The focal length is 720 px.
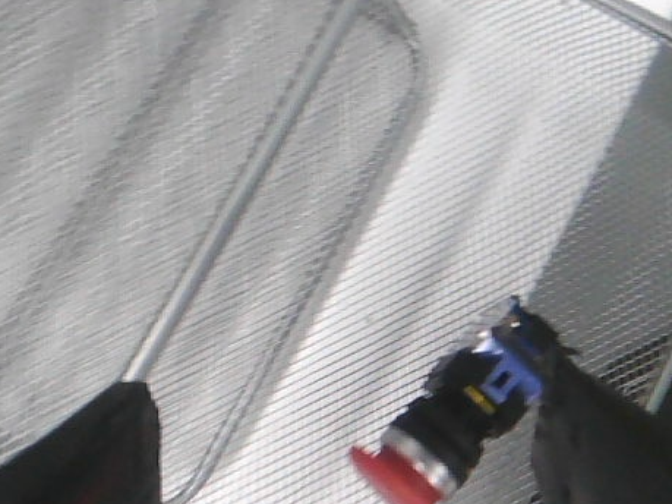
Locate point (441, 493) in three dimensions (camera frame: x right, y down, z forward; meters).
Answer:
(0.035, 0.079, 0.236)

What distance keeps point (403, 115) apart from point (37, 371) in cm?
22.2

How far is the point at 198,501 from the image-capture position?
0.352 m

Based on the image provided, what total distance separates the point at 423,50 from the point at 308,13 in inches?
2.43

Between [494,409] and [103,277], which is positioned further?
[103,277]

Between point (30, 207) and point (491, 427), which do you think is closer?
point (491, 427)

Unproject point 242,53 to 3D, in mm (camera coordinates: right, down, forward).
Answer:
(-46, -98, 359)

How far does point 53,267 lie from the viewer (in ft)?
1.153

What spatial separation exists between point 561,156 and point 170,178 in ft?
0.643

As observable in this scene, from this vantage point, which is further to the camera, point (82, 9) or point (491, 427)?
point (82, 9)

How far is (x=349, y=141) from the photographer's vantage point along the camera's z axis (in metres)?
0.367

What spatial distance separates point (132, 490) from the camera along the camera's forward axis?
0.316ft

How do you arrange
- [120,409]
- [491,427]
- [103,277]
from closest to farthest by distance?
[120,409] → [491,427] → [103,277]

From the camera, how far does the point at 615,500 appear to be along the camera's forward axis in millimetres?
88

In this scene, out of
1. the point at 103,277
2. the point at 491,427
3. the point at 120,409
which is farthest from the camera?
the point at 103,277

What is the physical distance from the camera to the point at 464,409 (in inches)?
9.92

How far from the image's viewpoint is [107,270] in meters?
0.355

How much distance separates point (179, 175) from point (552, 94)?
192 mm

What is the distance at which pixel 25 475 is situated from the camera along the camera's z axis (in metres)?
0.080

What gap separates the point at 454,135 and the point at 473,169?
0.065 ft

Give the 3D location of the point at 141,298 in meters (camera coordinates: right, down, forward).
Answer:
(-0.095, 0.023, 0.354)

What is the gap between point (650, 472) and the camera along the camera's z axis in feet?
0.268

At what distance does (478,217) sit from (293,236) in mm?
94
